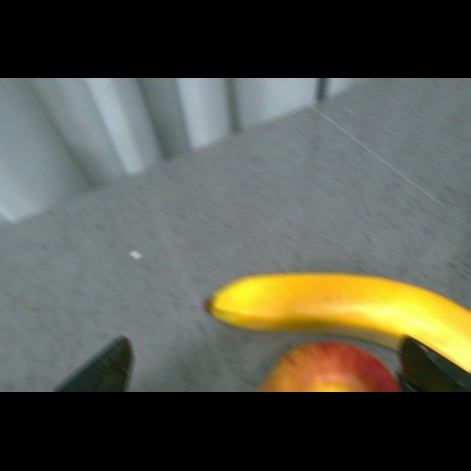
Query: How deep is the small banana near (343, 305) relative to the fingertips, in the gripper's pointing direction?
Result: 7.6 centimetres
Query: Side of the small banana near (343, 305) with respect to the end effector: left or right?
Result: right
